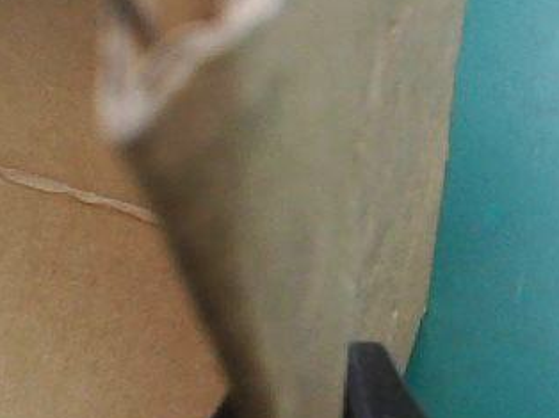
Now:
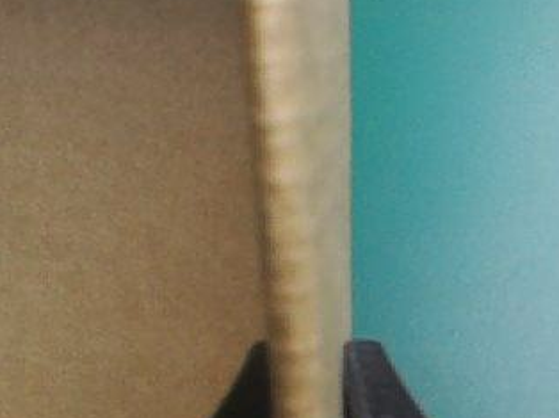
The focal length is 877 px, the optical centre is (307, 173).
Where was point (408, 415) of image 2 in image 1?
on the gripper
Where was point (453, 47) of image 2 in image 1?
out of view
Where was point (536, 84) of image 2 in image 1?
out of view
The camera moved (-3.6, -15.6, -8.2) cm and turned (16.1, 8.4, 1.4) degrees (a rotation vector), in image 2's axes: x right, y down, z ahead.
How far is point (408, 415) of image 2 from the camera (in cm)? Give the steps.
Match in image 1: it moves with the camera, so can't triangulate
Depth by eye: about 9.7 cm
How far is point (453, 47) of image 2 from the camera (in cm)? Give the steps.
Match in image 1: out of view, so can't triangulate
Depth by eye: about 47.3 cm
